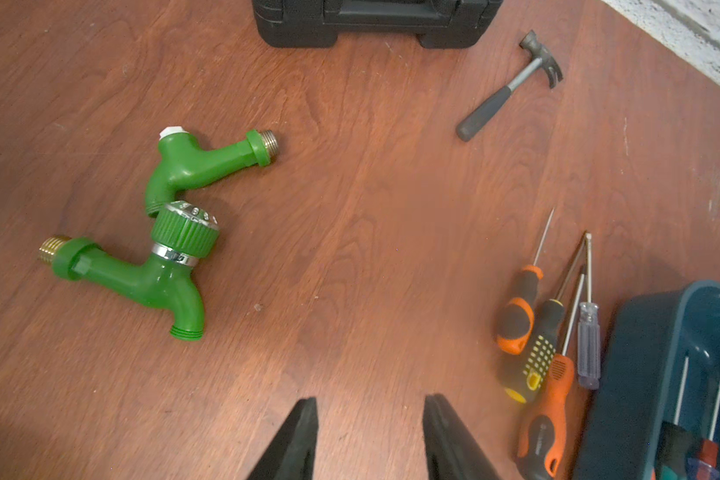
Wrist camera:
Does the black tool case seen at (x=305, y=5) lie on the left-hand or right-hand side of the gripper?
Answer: left
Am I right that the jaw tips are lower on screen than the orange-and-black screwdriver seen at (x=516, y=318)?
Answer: yes
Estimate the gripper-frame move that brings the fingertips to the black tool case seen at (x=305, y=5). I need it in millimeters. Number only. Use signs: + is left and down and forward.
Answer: [57, -138, 232]
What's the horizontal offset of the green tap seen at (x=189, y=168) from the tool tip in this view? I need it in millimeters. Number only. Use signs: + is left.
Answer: 139
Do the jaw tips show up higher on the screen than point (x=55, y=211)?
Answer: no
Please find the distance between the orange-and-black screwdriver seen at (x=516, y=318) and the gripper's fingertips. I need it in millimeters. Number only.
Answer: 208
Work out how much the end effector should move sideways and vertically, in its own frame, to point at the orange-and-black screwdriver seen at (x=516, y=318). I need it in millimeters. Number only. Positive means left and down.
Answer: [-126, 91]
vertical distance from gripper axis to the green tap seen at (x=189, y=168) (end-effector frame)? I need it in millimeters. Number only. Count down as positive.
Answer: -31
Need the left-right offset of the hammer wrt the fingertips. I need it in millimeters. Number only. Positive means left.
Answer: -201
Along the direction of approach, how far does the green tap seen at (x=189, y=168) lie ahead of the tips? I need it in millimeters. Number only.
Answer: 154
